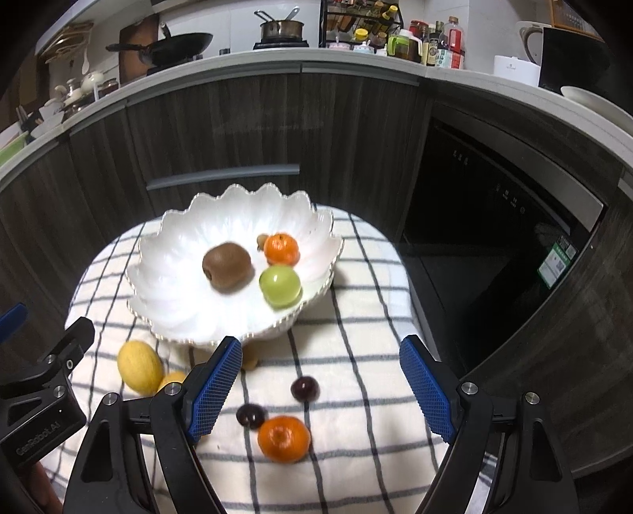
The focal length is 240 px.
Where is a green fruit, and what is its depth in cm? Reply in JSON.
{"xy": [280, 284], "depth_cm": 26.9}
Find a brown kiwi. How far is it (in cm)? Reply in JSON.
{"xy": [227, 266], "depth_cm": 28.6}
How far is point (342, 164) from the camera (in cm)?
75.1
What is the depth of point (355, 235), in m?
0.41
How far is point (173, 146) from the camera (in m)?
0.63
